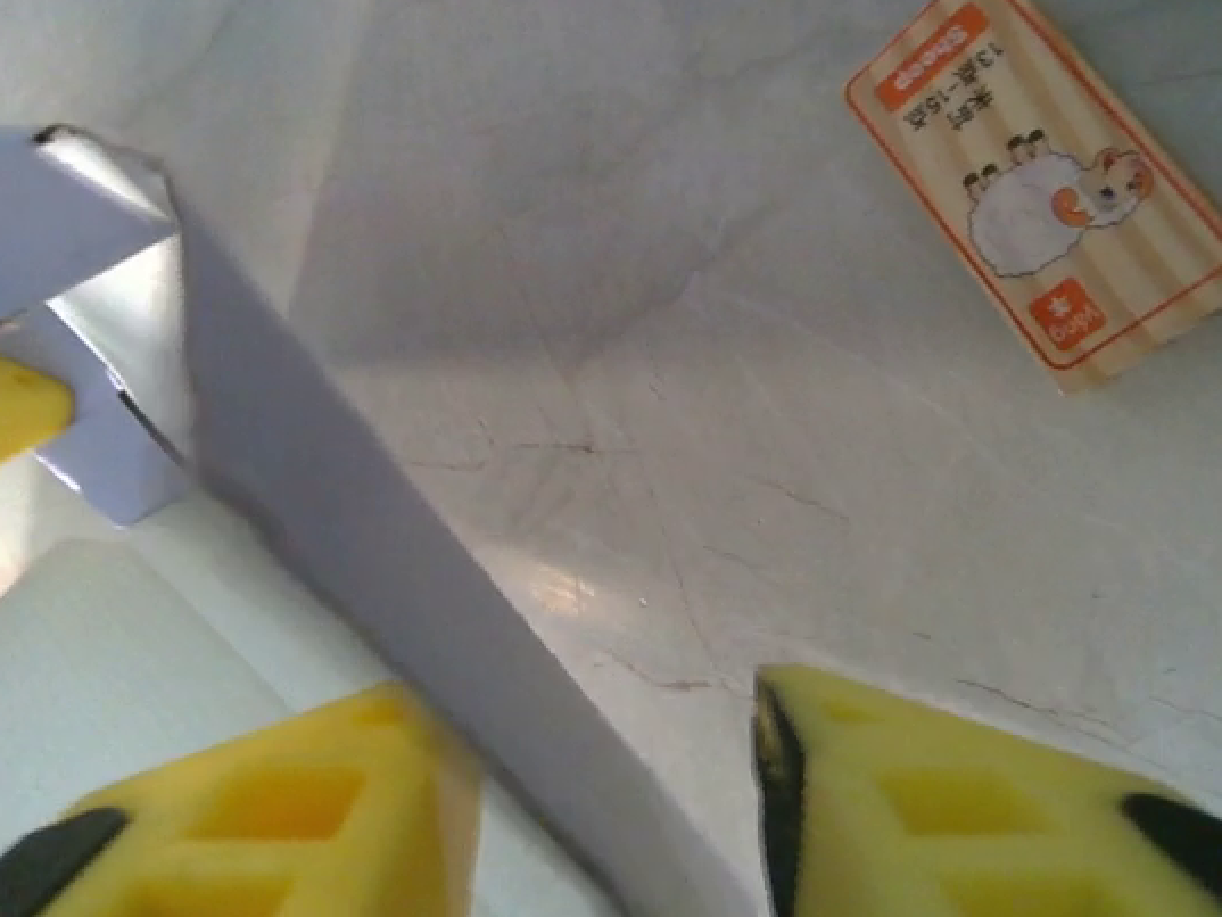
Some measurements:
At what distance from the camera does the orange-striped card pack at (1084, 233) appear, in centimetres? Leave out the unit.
12.1

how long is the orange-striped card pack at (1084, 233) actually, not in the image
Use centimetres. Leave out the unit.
5.8

